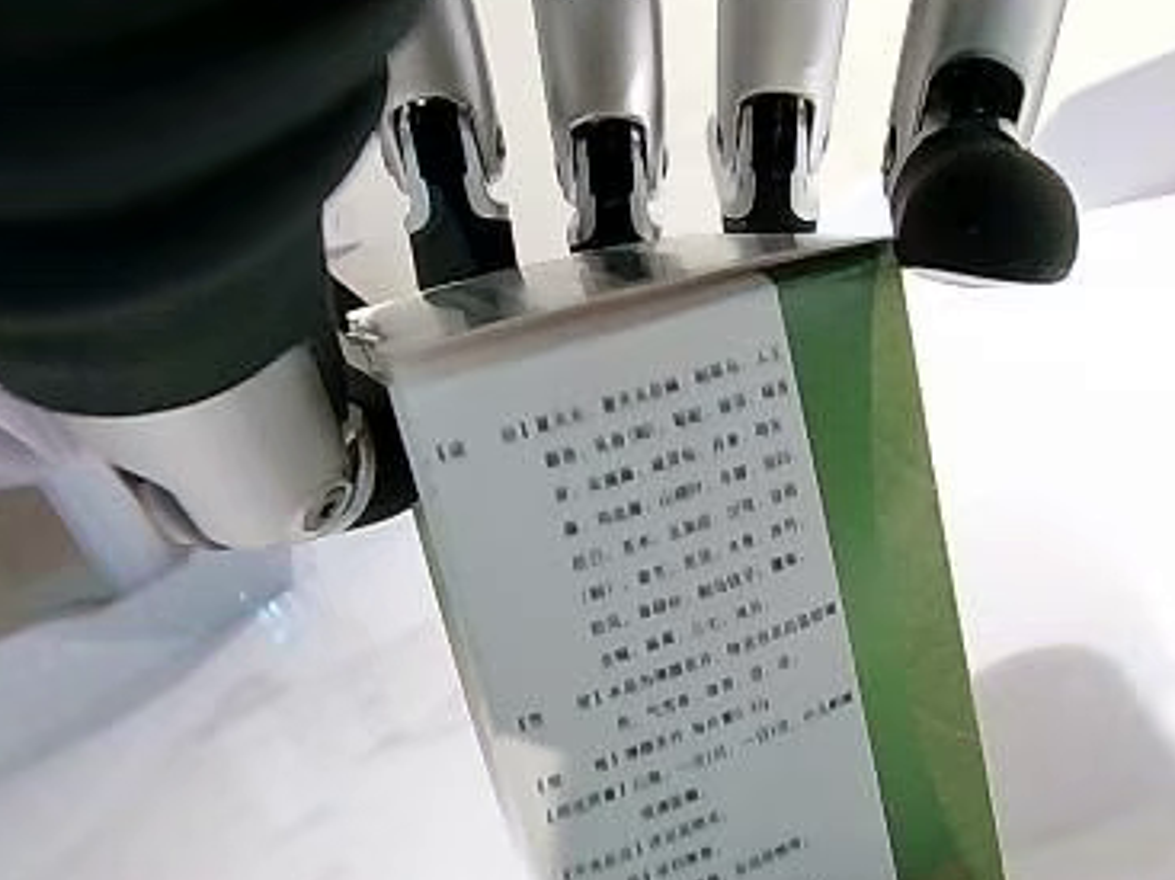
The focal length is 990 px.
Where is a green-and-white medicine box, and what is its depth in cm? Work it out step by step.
Location: (718, 667)
Endpoints: (474, 715), (948, 560)
Size in pixels = √((948 − 474)² + (715 − 560)²) = 499 px
Real size ≈ 4.0 cm
Distance = focal length × real size ÷ size in pixels = 990 × 4.0 ÷ 499 = 7.9 cm
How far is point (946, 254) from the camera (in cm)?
9.2
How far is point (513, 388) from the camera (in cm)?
6.9
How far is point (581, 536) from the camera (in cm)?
7.2
